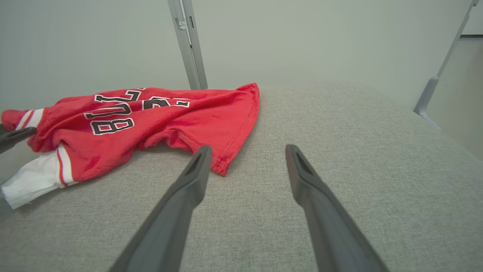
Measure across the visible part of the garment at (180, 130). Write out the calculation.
Real span ≈ 30.9 cm
Edges: (43, 152), (256, 119)
Span in the image = √((256 − 43)² + (152 − 119)²) = 216 px
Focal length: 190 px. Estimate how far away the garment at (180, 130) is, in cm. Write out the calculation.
Distance from the camera = focal length × real span ÷ span in the image = 190 × 30.9 ÷ 216 = 27.2 cm
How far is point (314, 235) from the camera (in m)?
0.069
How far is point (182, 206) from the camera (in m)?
0.071
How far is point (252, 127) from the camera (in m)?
0.271
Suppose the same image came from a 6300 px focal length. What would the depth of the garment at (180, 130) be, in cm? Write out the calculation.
Distance from the camera = focal length × real span ÷ span in the image = 6300 × 30.9 ÷ 216 = 901.2 cm
